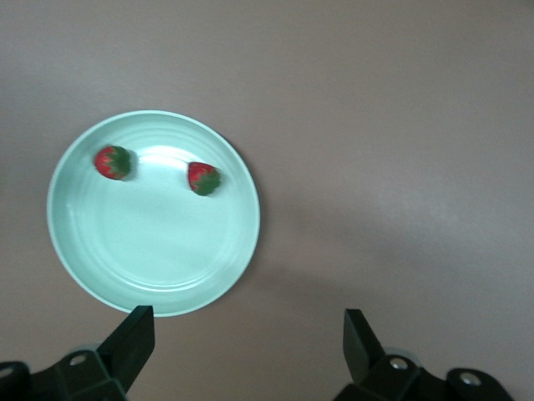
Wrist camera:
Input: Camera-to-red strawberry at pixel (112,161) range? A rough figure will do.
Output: 292 mm
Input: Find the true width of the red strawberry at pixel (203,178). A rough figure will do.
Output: 30 mm
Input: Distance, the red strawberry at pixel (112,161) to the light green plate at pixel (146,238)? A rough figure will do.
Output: 85 mm
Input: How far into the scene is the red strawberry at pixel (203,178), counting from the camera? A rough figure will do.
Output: 298 mm
